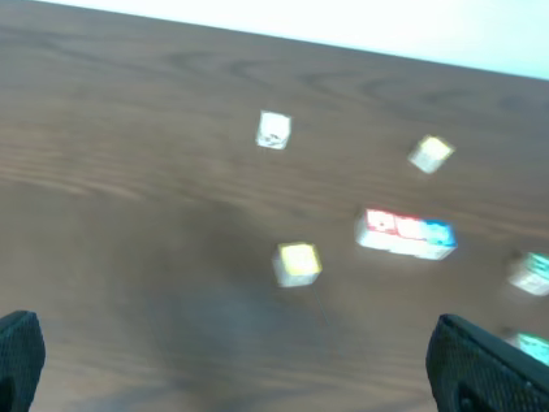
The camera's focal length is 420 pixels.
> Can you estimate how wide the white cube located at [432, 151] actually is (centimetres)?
4.5 cm
